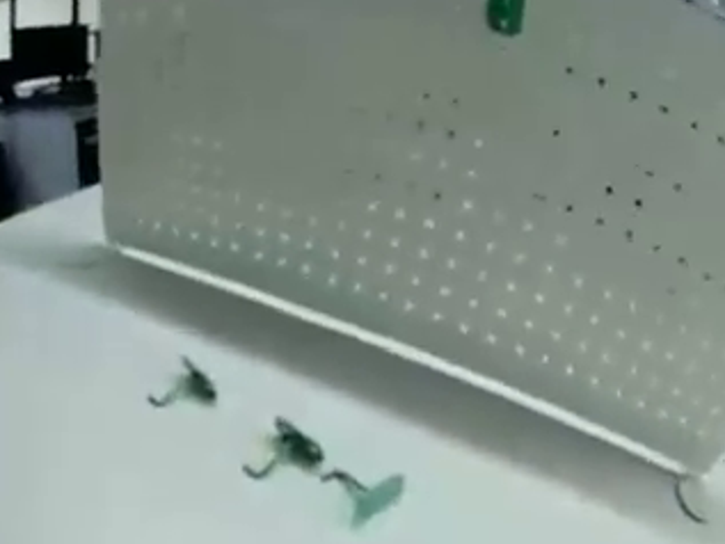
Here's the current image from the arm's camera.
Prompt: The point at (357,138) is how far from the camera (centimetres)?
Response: 39.2 cm from the camera.

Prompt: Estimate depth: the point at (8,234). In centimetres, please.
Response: Depth: 54.2 cm.

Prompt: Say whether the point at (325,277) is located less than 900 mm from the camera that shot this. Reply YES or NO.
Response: YES

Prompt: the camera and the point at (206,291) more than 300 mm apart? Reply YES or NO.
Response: YES

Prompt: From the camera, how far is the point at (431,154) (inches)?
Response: Depth: 14.8 in.

